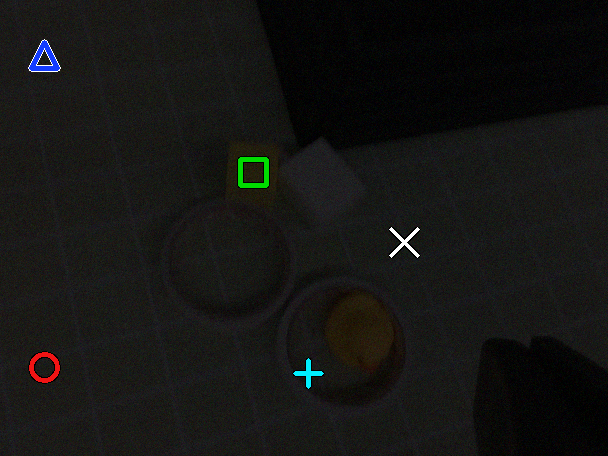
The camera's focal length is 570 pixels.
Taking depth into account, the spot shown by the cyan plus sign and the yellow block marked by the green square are 14.7 cm apart.
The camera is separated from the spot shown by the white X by 44.6 cm.
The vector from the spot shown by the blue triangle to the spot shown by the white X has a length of 31.8 cm.
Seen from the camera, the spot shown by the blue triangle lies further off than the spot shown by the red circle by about 8.2 cm.
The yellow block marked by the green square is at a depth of 40.8 cm.
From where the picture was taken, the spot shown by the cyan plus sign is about 39.8 cm away.
